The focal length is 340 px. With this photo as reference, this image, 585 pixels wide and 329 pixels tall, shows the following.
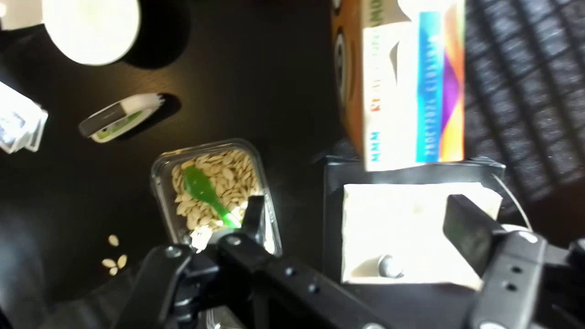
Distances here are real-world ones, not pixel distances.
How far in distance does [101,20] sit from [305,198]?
1.081 ft

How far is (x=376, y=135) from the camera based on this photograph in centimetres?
17.0

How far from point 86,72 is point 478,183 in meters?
0.525

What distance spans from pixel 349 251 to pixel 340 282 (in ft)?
0.268

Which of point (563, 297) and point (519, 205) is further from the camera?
point (519, 205)

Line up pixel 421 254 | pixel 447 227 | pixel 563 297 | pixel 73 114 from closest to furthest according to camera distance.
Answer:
pixel 563 297 < pixel 447 227 < pixel 421 254 < pixel 73 114

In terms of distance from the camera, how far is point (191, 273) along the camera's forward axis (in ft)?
0.343

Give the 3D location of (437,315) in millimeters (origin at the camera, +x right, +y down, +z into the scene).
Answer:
(37, 38, 87)

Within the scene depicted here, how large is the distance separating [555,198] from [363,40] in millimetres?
432

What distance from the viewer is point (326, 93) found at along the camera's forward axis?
0.442 meters

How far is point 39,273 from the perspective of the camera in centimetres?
52.8

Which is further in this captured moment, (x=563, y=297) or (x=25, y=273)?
(x=25, y=273)

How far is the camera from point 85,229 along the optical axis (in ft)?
1.665

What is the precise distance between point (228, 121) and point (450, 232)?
358mm

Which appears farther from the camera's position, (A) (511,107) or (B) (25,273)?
(B) (25,273)

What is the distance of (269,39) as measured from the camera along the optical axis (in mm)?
433

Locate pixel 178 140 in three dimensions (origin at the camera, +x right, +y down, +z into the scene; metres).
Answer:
(-0.164, -0.038, 0.470)

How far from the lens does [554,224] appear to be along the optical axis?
0.453 meters

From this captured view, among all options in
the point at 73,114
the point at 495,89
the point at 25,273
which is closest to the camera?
the point at 495,89

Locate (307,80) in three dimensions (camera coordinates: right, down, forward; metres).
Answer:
(0.016, -0.114, 0.441)

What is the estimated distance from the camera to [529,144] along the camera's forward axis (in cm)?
43.1

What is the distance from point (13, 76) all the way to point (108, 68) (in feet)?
0.443

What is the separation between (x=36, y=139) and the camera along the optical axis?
0.481 metres
